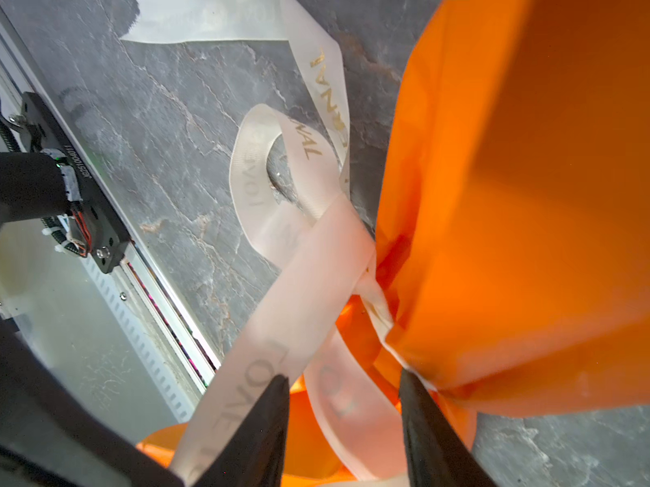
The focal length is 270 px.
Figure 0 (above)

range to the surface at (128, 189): 0.277 metres.
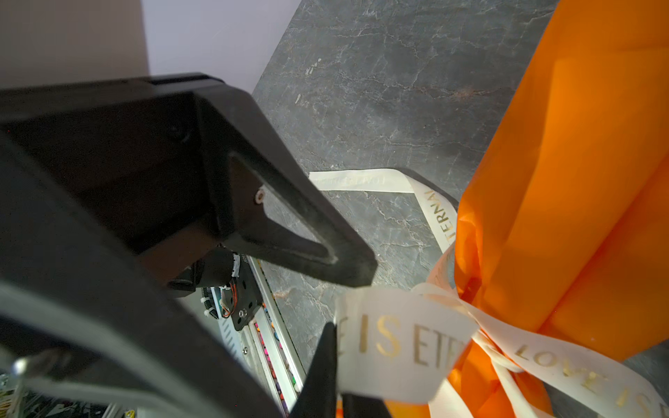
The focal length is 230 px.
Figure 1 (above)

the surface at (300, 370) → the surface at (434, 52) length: 0.393 metres.
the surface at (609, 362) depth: 0.106 metres.
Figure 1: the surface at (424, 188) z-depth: 0.243 metres.
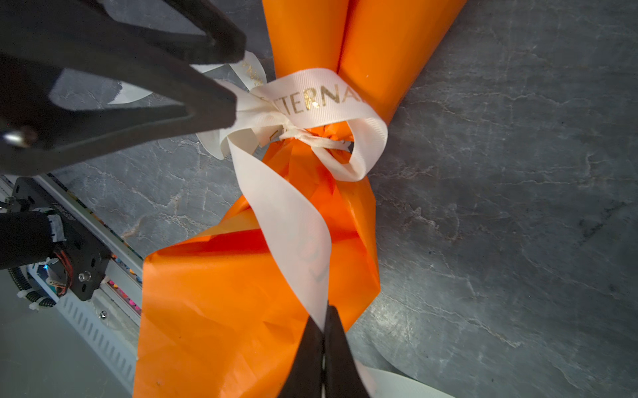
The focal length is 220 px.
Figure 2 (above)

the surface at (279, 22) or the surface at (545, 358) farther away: The surface at (545, 358).
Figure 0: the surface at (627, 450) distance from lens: 0.117 metres.
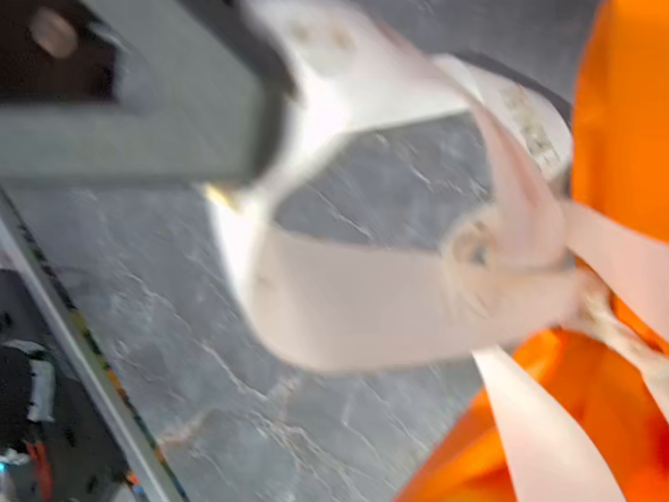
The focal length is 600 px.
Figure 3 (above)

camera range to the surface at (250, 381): 0.325 metres.
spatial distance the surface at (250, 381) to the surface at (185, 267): 0.085 metres.
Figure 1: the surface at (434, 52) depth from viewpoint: 0.269 metres.
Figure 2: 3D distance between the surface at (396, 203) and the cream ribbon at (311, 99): 0.111 metres.
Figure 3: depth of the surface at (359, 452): 0.273 metres.
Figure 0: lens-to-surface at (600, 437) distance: 0.121 metres.
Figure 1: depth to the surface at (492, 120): 0.218 metres.
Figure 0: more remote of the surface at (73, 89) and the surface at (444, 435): The surface at (73, 89).
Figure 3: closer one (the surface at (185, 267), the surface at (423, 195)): The surface at (423, 195).
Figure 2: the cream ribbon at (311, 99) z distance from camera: 0.111 metres.
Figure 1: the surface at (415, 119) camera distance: 0.266 metres.
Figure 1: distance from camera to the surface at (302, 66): 0.427 metres.
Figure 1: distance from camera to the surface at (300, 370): 0.294 metres.
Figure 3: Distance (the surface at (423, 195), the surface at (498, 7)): 0.088 metres.
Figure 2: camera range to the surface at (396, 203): 0.183 metres.
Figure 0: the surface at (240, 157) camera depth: 0.188 metres.
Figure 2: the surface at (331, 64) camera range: 0.114 metres.
